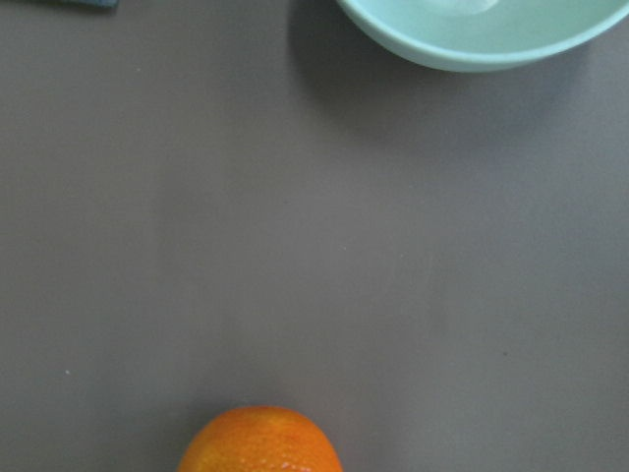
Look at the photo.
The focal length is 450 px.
Estimate the real-world distance between the surface at 69,351 and the surface at 598,343. Use centimeters. Number only.

25.5

Estimate the true distance between the surface at 543,308 and the surface at 601,191. Use centimeters. Number only.

6.0

how far away is the surface at 190,137 from the camera in this shot
Use centimeters. Number only.

22.2

What distance separates the surface at 601,191 from the camera in centimeters? Number only.

20.7

If you measured straight from the surface at 190,137 to the surface at 209,316 with a ruler, what would you get in centimeters? Number only.

8.8

What's the range from the camera to the surface at 69,351 in centimeters? Number only.

22.9

The surface at 543,308: less than 10 centimeters from camera? Write 1 for yes and 0 for no.

0

